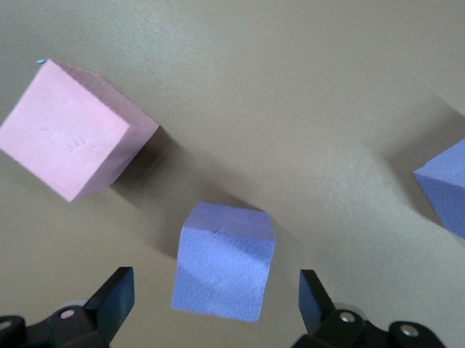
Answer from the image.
From the camera's perspective, is 'to the right of the purple block at pixel (227, 243)' a wrong description of where the pink block at pixel (73, 130) is?
yes
Looking through the wrist camera, on which side of the gripper would you not find the pink block at pixel (73, 130): right or left?
right
